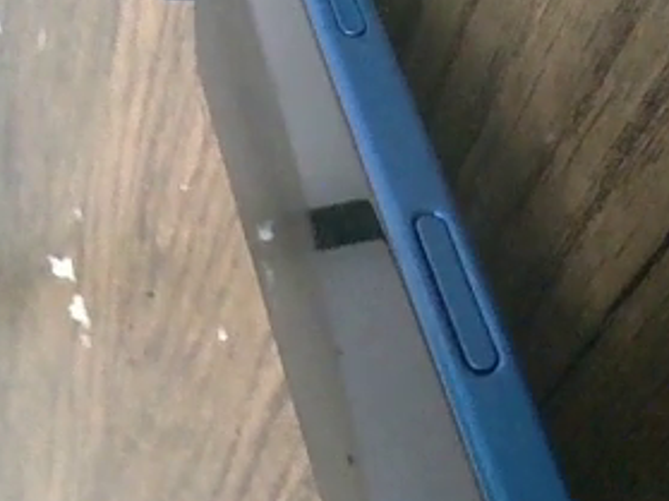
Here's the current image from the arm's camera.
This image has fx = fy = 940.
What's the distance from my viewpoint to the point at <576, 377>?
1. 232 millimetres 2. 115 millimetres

2

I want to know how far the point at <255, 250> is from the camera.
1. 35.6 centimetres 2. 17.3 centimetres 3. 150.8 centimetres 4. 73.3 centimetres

2

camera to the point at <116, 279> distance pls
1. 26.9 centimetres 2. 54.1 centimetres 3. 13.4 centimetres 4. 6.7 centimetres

1

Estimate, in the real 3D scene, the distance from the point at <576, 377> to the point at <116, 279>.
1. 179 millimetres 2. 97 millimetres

1

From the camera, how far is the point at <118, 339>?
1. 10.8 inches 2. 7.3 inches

1

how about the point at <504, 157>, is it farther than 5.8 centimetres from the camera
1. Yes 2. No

1

